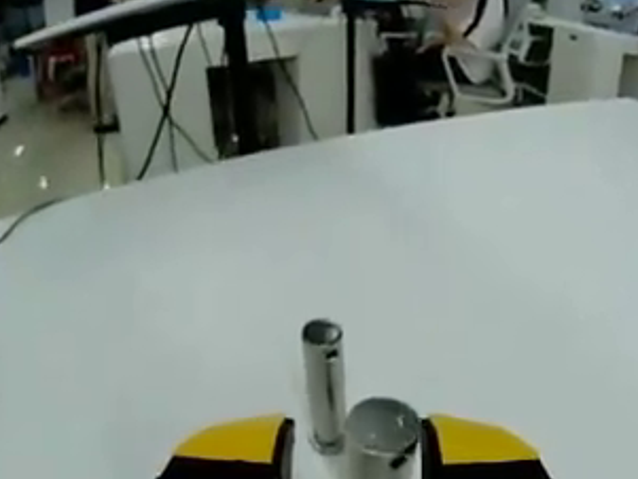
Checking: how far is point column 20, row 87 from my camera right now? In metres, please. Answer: 4.299 meters
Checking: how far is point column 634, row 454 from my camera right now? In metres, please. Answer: 0.142 meters
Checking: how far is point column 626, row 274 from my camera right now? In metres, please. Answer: 0.249 meters
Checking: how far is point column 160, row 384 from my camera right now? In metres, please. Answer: 0.201 meters
